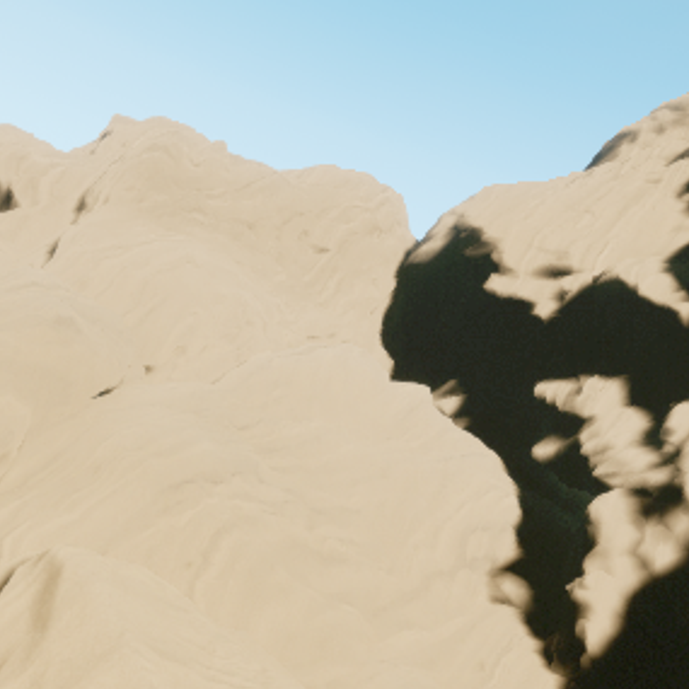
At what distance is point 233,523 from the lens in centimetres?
2693

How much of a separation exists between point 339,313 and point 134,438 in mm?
23136

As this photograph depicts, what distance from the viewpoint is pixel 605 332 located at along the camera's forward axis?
39032 millimetres

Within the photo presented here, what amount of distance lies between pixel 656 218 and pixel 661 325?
991cm

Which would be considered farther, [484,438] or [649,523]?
[484,438]

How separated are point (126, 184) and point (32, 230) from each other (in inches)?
244

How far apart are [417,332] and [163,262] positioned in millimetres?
18260

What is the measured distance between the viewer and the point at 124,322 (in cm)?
3757

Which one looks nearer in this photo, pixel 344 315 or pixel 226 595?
pixel 226 595

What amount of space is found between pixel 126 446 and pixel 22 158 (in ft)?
89.2

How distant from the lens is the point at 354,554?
31229 mm

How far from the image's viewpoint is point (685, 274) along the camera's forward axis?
1443 inches

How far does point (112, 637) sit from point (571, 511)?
112ft

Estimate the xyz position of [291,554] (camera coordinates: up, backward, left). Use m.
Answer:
(-6.80, -28.61, 1.83)

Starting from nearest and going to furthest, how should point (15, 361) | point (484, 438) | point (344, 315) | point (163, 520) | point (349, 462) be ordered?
point (163, 520) < point (15, 361) < point (349, 462) < point (484, 438) < point (344, 315)

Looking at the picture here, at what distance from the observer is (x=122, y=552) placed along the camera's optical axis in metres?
25.1

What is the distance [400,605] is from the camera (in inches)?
1254

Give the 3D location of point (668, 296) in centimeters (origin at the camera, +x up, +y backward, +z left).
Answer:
(242, -3564, -1474)

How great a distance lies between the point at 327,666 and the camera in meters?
28.1

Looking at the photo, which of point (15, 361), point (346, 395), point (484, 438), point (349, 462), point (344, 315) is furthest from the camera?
point (344, 315)

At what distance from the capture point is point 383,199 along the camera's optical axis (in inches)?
2171

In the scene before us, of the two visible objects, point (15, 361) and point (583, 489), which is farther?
point (583, 489)

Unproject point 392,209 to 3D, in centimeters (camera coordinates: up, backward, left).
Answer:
(1004, -5552, -351)
